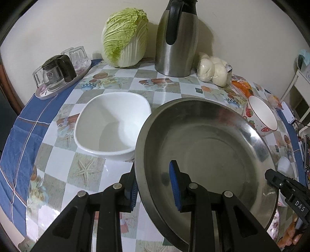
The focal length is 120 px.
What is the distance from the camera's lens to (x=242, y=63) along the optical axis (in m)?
0.354

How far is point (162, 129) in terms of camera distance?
0.153 meters

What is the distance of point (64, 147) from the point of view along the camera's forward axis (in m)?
0.186

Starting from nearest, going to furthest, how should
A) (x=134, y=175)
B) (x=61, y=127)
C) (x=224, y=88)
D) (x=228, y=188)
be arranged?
(x=134, y=175)
(x=228, y=188)
(x=61, y=127)
(x=224, y=88)

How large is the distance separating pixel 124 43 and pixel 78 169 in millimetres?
329

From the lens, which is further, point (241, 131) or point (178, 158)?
point (241, 131)

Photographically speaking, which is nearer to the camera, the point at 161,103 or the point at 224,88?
the point at 161,103

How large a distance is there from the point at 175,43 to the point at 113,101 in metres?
0.240

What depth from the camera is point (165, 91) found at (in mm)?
288

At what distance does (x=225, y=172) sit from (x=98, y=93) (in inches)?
12.66

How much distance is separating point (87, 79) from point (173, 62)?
0.900ft

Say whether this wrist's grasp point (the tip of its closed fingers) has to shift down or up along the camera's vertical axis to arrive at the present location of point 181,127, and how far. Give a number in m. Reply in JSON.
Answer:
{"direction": "up", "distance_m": 0.044}

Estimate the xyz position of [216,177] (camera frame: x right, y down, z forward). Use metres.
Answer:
(0.084, 0.060, 0.139)

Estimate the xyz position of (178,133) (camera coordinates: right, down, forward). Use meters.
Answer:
(0.034, 0.000, 0.170)

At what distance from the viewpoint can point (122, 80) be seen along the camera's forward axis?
308 millimetres

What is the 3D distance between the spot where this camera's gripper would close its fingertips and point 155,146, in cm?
2.1

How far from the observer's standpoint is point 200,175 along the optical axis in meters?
0.139

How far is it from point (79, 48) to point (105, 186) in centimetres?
48.4

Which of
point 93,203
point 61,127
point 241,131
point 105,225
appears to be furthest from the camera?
point 61,127

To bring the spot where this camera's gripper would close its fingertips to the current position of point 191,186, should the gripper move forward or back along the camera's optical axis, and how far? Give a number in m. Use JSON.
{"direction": "back", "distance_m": 0.053}

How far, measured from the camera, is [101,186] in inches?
6.26

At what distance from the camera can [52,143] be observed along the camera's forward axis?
0.616ft

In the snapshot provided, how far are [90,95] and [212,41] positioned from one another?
18.65 inches

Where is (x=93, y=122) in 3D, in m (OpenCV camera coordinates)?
(-0.104, -0.018, 0.184)

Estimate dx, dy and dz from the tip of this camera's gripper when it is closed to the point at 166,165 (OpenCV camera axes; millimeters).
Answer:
(14, 4, 9)

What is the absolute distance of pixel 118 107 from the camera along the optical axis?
0.660 feet

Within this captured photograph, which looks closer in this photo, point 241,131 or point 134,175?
point 134,175
